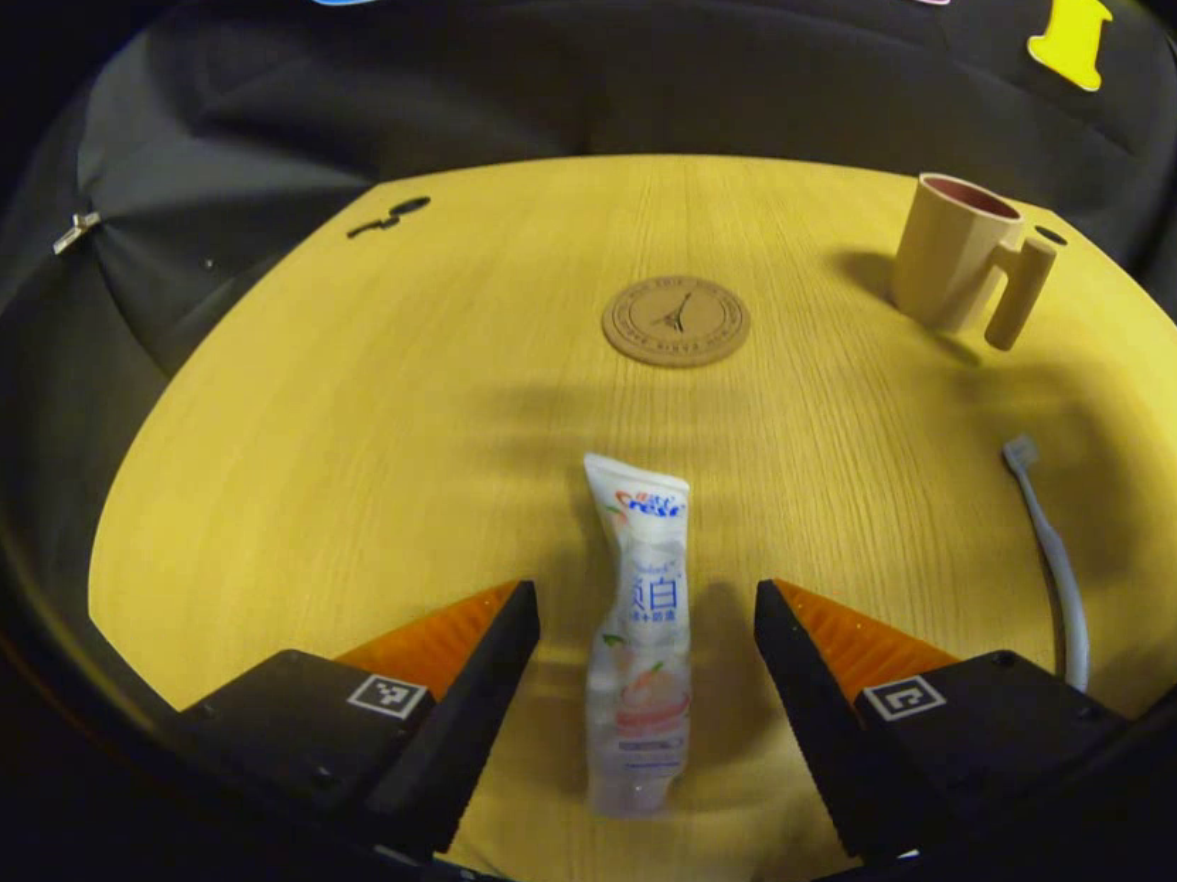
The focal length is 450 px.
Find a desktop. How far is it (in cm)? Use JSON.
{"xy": [340, 422], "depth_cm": 22.0}
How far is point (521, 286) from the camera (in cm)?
30.8
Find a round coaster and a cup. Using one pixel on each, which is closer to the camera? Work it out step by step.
Round coaster: at (676, 319), depth ≈ 27.4 cm
Cup: at (966, 259), depth ≈ 22.7 cm
Comparison: 22.7 < 27.4
Closer to the camera: cup
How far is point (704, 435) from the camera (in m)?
0.217
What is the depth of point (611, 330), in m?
0.269
